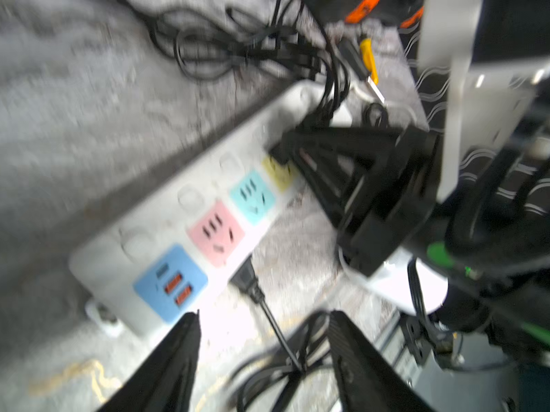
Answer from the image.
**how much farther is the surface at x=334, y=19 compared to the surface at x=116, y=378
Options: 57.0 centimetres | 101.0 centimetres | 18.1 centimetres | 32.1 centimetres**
18.1 centimetres

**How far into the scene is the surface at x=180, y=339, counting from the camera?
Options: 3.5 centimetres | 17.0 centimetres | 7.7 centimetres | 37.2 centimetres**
7.7 centimetres

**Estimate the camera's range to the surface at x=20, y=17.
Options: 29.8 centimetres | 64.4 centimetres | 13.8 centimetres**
13.8 centimetres

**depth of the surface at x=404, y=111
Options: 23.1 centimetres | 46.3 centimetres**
46.3 centimetres

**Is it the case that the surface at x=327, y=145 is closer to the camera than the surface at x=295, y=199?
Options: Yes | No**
Yes

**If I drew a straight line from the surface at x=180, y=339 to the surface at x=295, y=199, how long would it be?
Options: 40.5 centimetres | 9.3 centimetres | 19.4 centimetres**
19.4 centimetres

